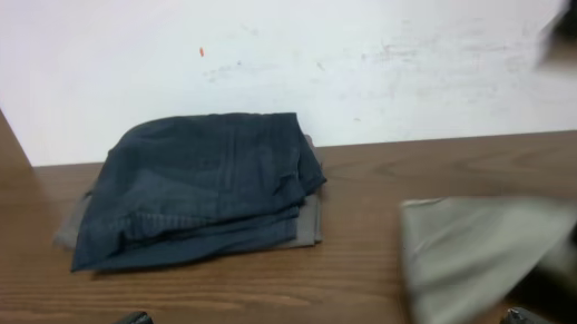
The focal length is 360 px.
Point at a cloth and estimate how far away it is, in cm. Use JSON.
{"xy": [207, 178], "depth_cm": 42.7}
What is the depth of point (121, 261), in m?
0.363
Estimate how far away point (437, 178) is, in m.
0.493
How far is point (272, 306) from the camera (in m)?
0.324
